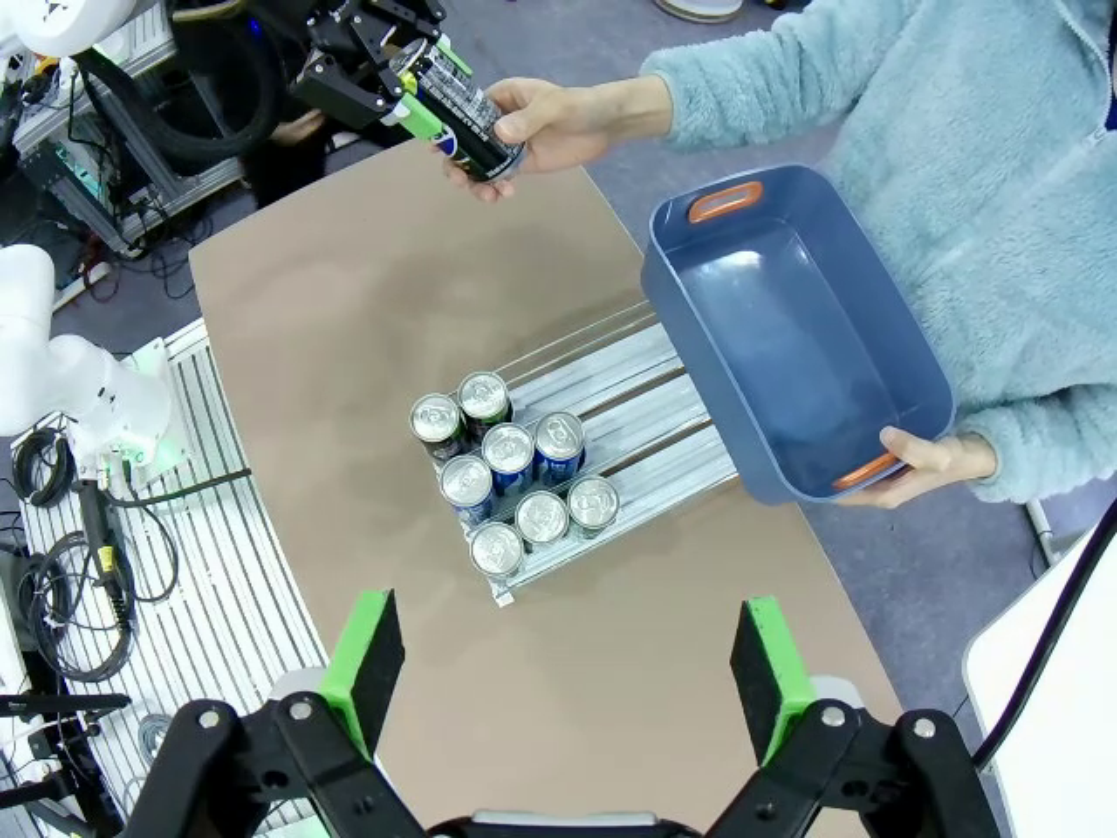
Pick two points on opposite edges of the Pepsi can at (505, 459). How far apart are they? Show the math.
True size ≈ 4.8 cm
Edges: (484, 459), (533, 459)
Apparent size = 533 − 484 = 49 px
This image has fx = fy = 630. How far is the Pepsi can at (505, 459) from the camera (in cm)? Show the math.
Depth = focal length × true size ÷ apparent size = 630 × 4.8 ÷ 49 = 61.7 cm
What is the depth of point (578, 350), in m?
0.797
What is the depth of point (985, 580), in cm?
164.1
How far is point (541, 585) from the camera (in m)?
0.718
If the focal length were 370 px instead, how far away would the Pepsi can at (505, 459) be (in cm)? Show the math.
Depth = focal length × true size ÷ apparent size = 370 × 4.8 ÷ 49 = 36.2 cm
